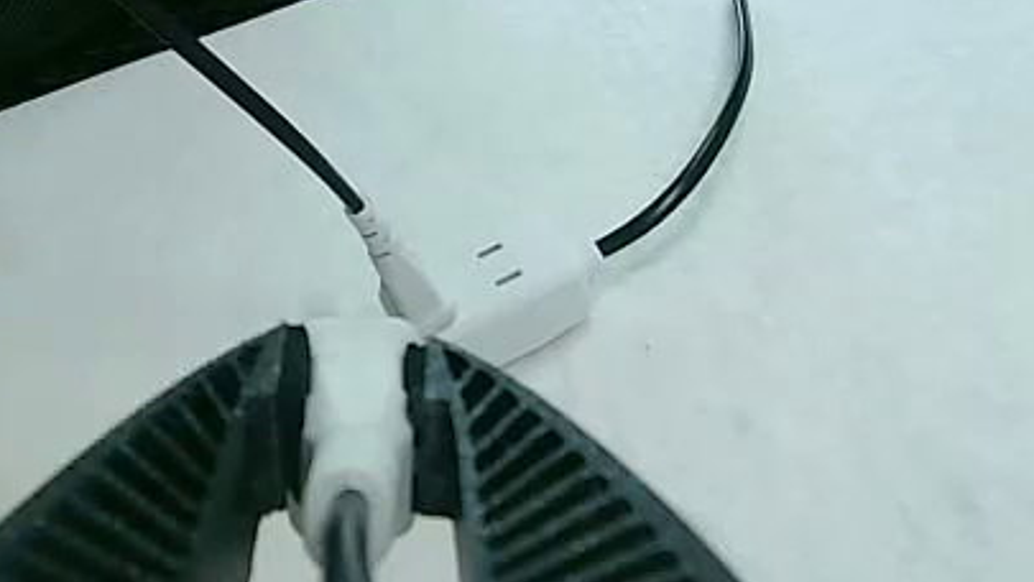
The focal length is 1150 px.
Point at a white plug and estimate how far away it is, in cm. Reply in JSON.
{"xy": [356, 450], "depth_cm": 11.6}
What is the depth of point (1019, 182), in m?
0.282
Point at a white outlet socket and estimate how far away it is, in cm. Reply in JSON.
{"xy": [529, 297], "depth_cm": 27.8}
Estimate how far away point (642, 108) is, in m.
0.341
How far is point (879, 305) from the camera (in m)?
0.269
